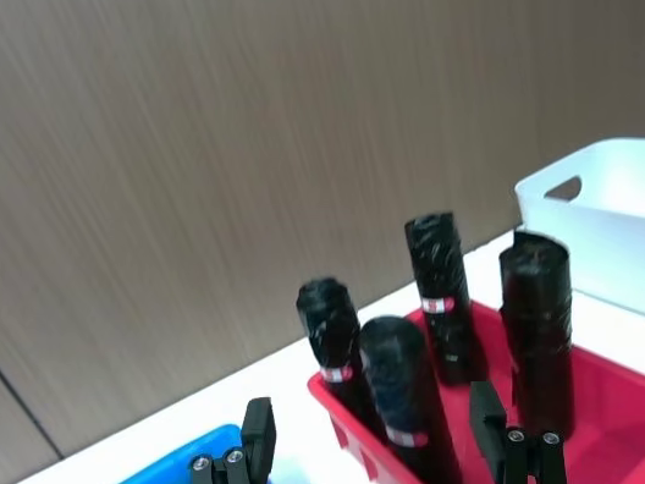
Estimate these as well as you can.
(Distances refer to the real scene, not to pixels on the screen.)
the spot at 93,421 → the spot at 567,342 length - 0.482 metres
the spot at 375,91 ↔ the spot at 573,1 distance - 0.334 metres
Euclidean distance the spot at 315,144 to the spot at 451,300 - 0.241 metres
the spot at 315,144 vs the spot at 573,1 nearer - the spot at 315,144
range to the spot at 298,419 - 0.485 metres
